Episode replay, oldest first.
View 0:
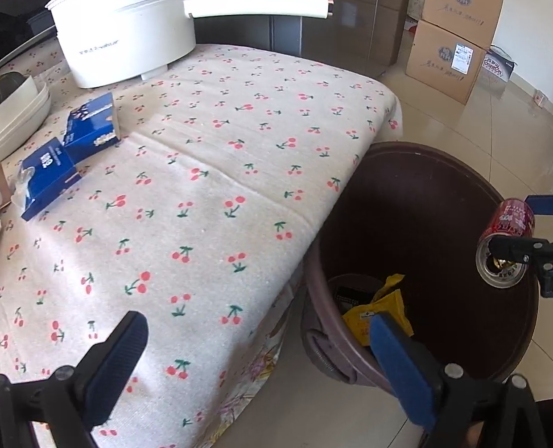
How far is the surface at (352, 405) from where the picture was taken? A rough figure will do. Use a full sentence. From the lens, the surface at (352, 405) is about 362 mm away.
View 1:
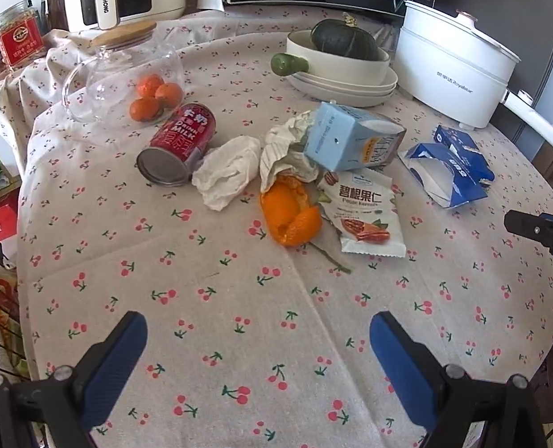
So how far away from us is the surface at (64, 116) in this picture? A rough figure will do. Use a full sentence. The range from the camera to the surface at (64, 116) is 318 mm.
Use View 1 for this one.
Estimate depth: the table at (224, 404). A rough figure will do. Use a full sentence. Along the camera's viewing axis, the table at (224, 404) is 140 mm out.
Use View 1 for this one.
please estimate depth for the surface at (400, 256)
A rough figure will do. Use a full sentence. Relative to the camera, the surface at (400, 256) sits at a depth of 215 mm.
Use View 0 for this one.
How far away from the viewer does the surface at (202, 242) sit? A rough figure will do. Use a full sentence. The camera is separated from the surface at (202, 242) by 159 mm.
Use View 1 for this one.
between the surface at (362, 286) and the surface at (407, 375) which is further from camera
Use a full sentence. Depth comparison of the surface at (362, 286) and the surface at (407, 375): the farther is the surface at (362, 286).
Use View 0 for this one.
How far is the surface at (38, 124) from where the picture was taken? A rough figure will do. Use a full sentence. The estimated depth of the surface at (38, 124) from the camera is 259 mm.
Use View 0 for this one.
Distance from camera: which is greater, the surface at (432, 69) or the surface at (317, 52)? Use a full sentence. From the camera's viewpoint, the farther of the surface at (432, 69) and the surface at (317, 52) is the surface at (432, 69).
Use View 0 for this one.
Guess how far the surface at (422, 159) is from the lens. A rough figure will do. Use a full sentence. Relative to the camera, the surface at (422, 159) sits at a depth of 277 mm.
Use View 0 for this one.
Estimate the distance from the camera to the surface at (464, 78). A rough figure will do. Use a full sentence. In camera coordinates, the surface at (464, 78) has a depth of 867 mm.
